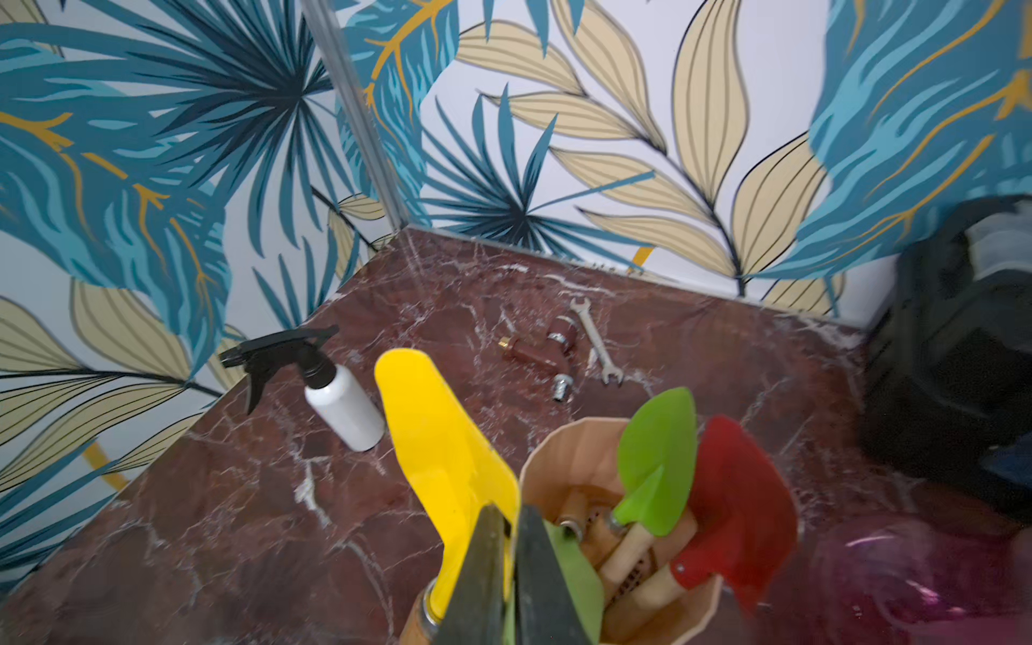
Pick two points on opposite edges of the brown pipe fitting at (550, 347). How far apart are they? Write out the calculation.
Physical span ≈ 7.1 cm
Opposite edges: (536, 364), (573, 322)
Apparent span = √((573 − 536)² + (364 − 322)²) = 56 px
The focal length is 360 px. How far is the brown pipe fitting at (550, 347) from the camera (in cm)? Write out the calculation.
Distance = focal length × physical span / apparent span = 360 × 7.1 / 56 = 45.6 cm
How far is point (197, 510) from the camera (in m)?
0.419
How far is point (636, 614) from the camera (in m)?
0.262
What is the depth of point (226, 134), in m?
0.508
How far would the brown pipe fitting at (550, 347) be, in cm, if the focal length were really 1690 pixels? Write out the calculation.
Distance = focal length × physical span / apparent span = 1690 × 7.1 / 56 = 214.3 cm
